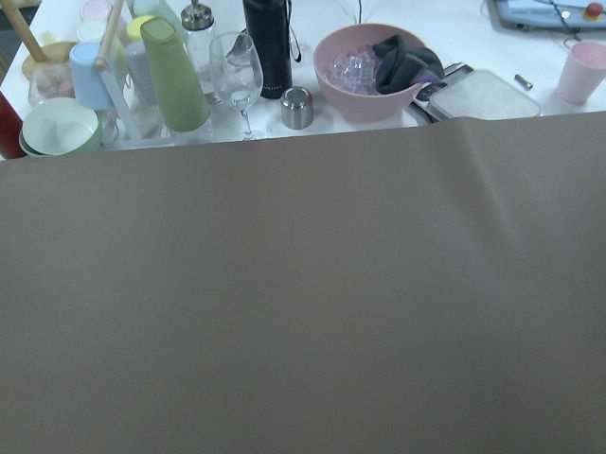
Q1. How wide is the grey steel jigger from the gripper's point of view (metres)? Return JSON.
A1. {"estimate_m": 0.05}

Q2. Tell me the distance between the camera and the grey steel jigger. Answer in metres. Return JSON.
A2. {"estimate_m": 0.75}

